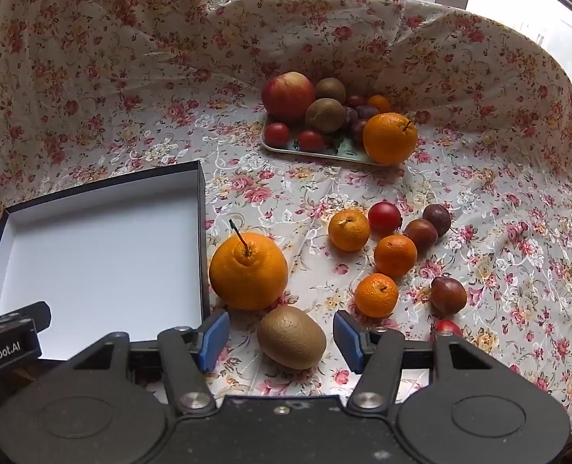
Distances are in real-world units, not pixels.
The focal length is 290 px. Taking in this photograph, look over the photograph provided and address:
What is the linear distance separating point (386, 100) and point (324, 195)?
0.202m

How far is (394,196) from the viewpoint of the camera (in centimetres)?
33.5

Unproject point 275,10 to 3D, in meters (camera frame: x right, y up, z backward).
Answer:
(-0.016, 0.343, -0.361)

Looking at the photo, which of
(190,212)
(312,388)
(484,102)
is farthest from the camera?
(484,102)

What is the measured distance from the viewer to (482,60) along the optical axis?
320mm

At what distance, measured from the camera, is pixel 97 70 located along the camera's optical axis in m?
0.347

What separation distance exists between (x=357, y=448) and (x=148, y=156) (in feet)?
1.383

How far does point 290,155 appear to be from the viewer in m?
0.373

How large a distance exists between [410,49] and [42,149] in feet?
1.985

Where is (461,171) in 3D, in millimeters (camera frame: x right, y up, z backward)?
(255, 91, -369)

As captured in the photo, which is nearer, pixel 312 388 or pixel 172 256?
pixel 312 388

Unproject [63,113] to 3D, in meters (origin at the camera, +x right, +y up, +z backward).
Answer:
(-0.363, 0.199, -0.352)

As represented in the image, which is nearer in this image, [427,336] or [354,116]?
[427,336]

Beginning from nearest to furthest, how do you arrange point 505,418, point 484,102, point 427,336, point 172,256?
point 505,418 → point 427,336 → point 172,256 → point 484,102

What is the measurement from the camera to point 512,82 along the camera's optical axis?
12.65 inches

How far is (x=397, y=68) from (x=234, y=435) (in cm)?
46.5

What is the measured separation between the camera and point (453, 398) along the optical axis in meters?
0.052

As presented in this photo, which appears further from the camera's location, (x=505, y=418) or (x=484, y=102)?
(x=484, y=102)

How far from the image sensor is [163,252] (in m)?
0.290

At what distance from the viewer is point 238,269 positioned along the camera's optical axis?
8.72 inches

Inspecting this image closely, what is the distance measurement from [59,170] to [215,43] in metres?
0.323

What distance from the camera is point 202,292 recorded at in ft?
0.769

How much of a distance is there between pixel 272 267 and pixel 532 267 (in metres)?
0.335
